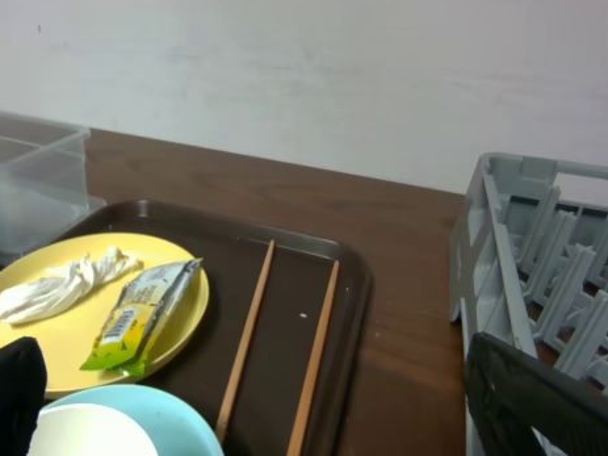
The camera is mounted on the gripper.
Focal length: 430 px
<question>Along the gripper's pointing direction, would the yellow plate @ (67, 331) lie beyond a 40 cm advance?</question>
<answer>No.</answer>
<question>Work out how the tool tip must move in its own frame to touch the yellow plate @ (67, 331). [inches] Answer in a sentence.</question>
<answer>Measured from the fingertips in the gripper's frame, the yellow plate @ (67, 331) lies 5.5 in to the left, 5.8 in down and 7.5 in forward.</answer>
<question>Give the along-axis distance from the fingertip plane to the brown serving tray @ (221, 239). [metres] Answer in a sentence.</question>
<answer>To be level with the brown serving tray @ (221, 239), the gripper must still advance 0.328 m.</answer>
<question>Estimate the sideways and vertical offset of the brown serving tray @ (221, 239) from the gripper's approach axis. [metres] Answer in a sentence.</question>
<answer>In the tool frame, pointing the fingers straight at the brown serving tray @ (221, 239) calls for a shift of 0.028 m to the left and 0.137 m down.</answer>
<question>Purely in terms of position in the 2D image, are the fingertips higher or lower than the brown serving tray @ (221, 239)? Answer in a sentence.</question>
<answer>In the 2D image, the fingertips appear lower than the brown serving tray @ (221, 239).</answer>
